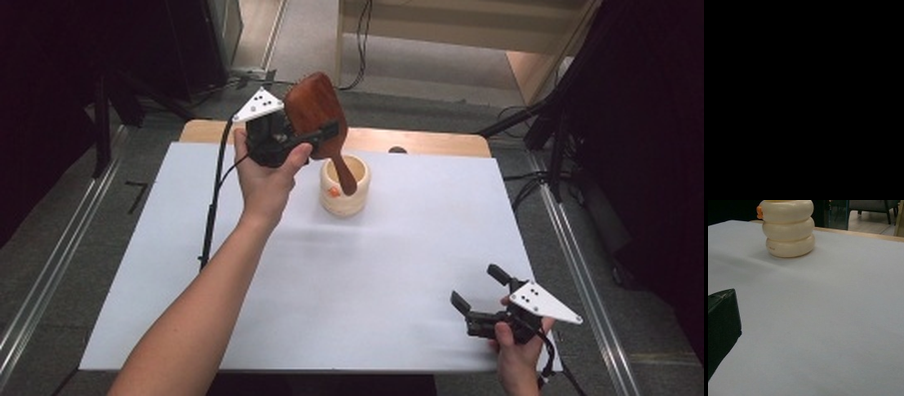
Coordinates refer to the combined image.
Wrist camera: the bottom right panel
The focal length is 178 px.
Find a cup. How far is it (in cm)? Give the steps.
Position in the image: (790, 228)
Edge pixels: (763, 229), (813, 229)
Span in pixels = 813 - 763 = 50 px
Actual span ≈ 9.6 cm
Depth = focal length * actual span / span in pixels = 178 * 9.6 / 50 = 34.2 cm
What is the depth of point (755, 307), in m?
0.233
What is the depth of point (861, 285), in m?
0.260
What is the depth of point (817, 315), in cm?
21.4
